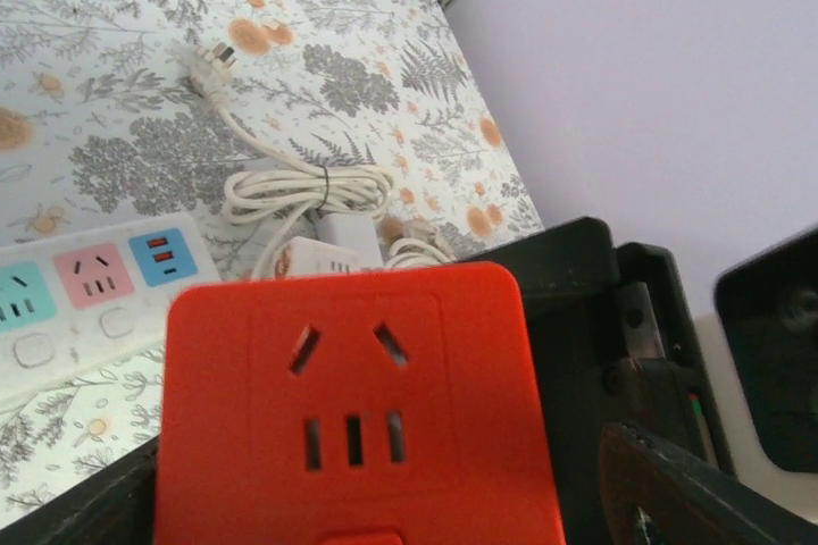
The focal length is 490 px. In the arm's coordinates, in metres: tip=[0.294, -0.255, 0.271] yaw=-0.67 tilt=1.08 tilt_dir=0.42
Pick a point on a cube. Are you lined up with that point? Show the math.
Cube: at (357, 420)
Where the gripper would land if lowered vertically: (402, 448)
Gap right in the image ≈ -0.020 m
Gap up in the image ≈ 0.001 m
Image right, in the arm's axes = (cos(yaw), sin(yaw)) = (cos(-0.67), sin(-0.67)) = (0.784, -0.621)
Image up, in the arm's axes = (-sin(yaw), cos(yaw)) = (0.621, 0.784)
Move = gap right × image right + gap up × image up = -0.020 × (0.784, -0.621) + 0.001 × (0.621, 0.784) = (-0.015, 0.013) m
New position = tip + move = (0.294, -0.255) + (-0.015, 0.013) = (0.279, -0.242) m
Length of the move = √((-0.015)² + 0.013²) = 0.01985 m
Lined up (within 0.02 m)? 0.01985 < 0.02, so yes
